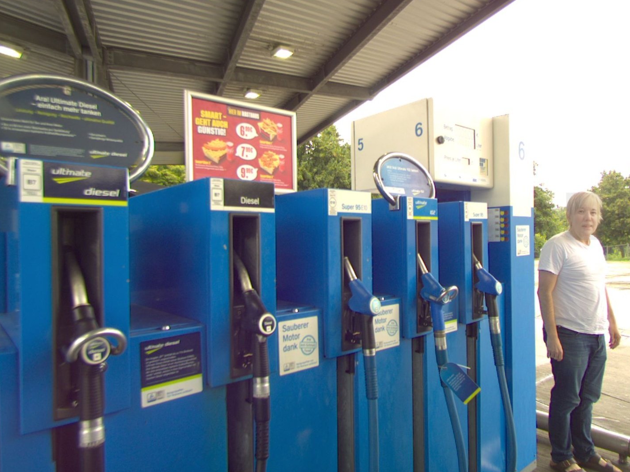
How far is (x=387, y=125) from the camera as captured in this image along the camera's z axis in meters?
2.16

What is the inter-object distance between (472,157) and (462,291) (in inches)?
473

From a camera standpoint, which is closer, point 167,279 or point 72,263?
point 72,263

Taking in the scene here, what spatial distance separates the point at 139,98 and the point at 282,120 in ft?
1.76

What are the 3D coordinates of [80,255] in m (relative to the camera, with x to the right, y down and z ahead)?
(-0.70, 0.06, 1.33)

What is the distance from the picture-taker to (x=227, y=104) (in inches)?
52.0

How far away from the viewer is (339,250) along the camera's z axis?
1920 mm

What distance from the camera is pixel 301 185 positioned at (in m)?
1.65

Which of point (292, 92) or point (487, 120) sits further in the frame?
point (487, 120)

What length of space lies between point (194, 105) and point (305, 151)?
17.1 inches

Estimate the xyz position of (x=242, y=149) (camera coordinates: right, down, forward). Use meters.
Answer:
(-0.23, -0.27, 1.43)

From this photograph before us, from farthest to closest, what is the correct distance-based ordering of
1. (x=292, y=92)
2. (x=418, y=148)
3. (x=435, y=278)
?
1. (x=435, y=278)
2. (x=418, y=148)
3. (x=292, y=92)

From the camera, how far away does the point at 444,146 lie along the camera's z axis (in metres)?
1.77

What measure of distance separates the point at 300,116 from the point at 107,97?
0.70m

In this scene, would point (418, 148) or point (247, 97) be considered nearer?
point (247, 97)

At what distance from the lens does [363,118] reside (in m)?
2.16

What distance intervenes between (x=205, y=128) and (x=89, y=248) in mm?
537

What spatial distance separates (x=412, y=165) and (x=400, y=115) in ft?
1.24

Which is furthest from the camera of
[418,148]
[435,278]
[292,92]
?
[435,278]

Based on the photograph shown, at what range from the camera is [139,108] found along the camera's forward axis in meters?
1.08

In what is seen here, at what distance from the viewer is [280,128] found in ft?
5.08

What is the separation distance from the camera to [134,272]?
231 cm

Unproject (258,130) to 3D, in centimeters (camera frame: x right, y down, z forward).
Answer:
(-19, -35, 150)
